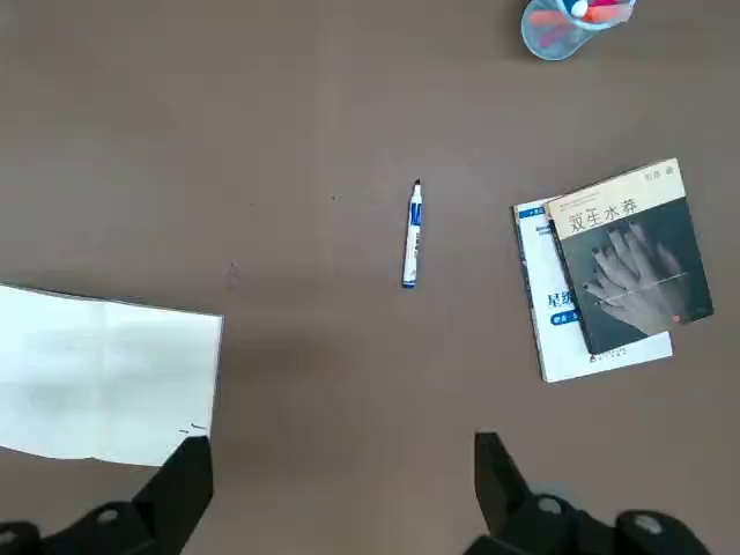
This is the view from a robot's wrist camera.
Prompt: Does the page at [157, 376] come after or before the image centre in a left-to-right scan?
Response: Before.

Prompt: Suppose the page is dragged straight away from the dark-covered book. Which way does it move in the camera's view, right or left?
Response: Left.

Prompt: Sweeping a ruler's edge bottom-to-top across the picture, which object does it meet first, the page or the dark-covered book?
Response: The page.

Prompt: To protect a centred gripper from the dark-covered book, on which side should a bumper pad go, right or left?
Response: Right.

